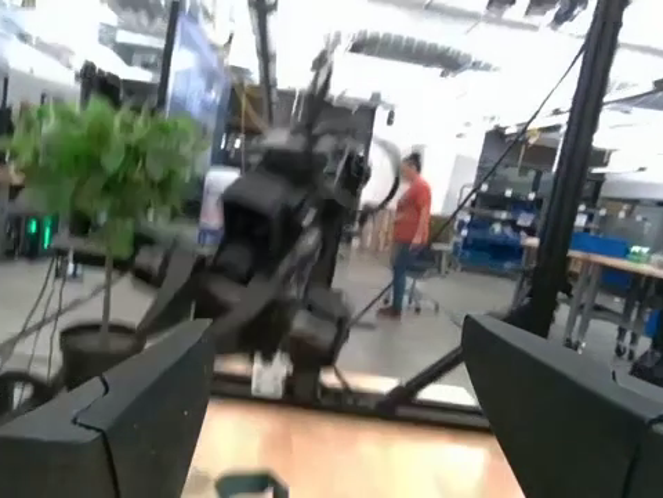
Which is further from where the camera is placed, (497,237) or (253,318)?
(497,237)

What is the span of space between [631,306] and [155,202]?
4.998m

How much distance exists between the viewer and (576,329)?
4713 mm

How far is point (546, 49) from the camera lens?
4.636 m

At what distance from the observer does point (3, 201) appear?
12.657 feet

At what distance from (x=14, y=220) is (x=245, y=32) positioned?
2.889 meters

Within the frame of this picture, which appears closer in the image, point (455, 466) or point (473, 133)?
point (455, 466)

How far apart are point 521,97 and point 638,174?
64.44 inches

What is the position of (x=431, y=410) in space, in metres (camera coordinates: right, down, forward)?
(0.170, 0.277, 0.780)

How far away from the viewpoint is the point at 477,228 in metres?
5.983

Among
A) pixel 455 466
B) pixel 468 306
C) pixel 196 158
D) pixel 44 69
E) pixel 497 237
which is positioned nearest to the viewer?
pixel 196 158

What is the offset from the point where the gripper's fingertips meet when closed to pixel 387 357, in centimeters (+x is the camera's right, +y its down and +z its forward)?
(41.7, 80.5, 332.3)

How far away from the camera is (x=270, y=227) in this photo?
32.4 cm

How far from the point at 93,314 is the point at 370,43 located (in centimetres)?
394.1

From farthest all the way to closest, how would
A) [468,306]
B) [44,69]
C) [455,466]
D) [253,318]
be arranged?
[468,306] → [44,69] → [455,466] → [253,318]

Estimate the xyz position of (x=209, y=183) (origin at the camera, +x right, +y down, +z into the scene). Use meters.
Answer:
(-0.304, -0.162, 1.088)

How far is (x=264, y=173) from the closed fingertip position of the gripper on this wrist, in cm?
27.2

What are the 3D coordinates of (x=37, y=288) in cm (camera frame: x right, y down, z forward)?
(-240.9, 32.4, 345.6)

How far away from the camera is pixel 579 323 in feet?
15.498

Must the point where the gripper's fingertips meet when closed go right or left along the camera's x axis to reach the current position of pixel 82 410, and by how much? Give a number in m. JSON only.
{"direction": "left", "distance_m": 0.036}

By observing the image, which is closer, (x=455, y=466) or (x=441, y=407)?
(x=455, y=466)

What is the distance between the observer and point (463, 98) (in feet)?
17.630

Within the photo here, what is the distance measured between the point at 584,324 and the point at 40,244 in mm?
5485

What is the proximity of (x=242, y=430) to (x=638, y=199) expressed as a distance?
6.192 meters

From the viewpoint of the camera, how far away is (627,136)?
5485 millimetres

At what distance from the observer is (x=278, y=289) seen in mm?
313

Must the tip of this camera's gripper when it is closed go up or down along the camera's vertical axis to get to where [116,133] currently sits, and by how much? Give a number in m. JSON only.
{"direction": "up", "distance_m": 0.148}
